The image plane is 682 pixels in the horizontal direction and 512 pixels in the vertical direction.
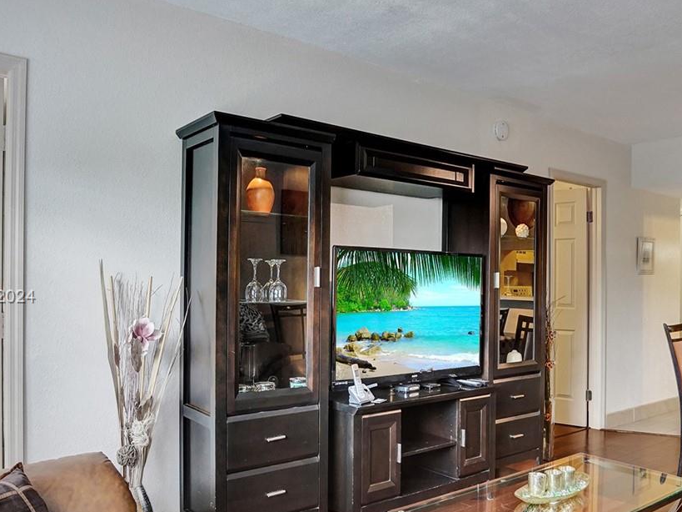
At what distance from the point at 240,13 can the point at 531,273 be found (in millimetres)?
2404

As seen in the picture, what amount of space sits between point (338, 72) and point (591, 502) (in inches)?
114

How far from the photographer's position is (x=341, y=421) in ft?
10.8

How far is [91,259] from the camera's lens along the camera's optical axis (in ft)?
10.4

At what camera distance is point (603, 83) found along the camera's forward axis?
4315mm

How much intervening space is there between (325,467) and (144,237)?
1.45 m

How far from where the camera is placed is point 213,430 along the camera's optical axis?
2952 mm

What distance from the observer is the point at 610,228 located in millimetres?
5622

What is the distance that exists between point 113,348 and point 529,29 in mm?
2698

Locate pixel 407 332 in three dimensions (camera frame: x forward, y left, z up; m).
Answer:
(3.70, -0.40, -0.45)

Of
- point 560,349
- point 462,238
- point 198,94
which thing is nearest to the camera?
point 198,94

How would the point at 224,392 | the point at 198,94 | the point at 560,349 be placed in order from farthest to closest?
the point at 560,349 → the point at 198,94 → the point at 224,392

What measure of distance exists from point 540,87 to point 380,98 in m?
1.19

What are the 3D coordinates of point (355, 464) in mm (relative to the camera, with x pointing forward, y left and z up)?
(3190, -87, -1063)

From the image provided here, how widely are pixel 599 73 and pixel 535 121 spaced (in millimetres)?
1001

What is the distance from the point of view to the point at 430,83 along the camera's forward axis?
14.6ft

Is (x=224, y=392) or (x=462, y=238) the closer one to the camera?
(x=224, y=392)

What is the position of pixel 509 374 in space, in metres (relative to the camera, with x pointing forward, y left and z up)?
(4.02, -1.11, -0.78)

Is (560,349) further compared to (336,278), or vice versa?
(560,349)

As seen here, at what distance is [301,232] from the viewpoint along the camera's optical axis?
3.29 m

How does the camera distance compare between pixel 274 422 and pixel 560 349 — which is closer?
pixel 274 422

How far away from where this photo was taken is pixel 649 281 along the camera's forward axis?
595 centimetres

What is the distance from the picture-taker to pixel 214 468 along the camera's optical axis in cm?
293
